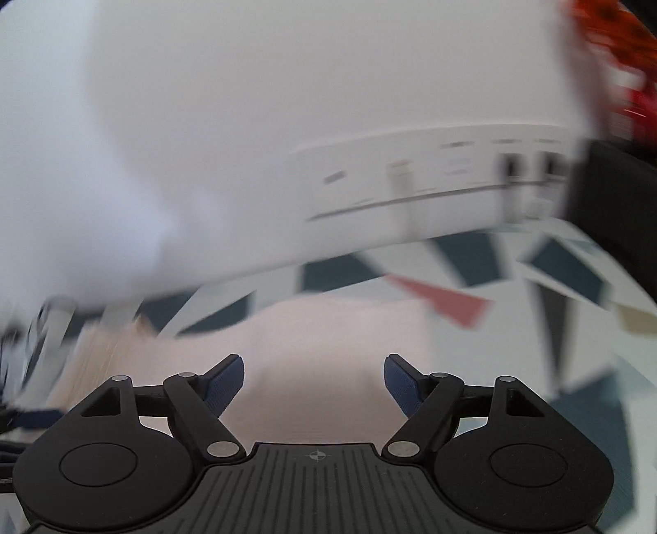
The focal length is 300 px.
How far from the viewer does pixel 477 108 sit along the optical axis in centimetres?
31.2

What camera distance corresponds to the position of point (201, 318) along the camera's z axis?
348mm

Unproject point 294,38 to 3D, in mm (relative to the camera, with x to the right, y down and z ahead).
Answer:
(-21, -282, 269)

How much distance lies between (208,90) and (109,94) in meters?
0.146

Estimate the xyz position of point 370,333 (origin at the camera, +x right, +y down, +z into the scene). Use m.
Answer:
(0.054, 0.047, 0.276)

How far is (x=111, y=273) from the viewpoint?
44.5cm

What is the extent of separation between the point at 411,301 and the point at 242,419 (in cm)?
19.6

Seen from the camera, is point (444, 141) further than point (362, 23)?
Yes

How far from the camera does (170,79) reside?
0.285 metres

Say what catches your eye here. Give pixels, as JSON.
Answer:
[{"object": "patterned tabletop", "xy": [575, 266]}]

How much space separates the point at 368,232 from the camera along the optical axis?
411mm

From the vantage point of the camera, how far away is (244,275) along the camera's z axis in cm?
40.9

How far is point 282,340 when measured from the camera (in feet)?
0.955

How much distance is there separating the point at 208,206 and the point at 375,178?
0.227 m

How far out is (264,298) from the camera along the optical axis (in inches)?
13.97

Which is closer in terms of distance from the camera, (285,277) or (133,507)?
(133,507)

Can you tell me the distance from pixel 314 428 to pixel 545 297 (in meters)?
0.263

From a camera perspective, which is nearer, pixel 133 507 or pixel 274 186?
pixel 133 507
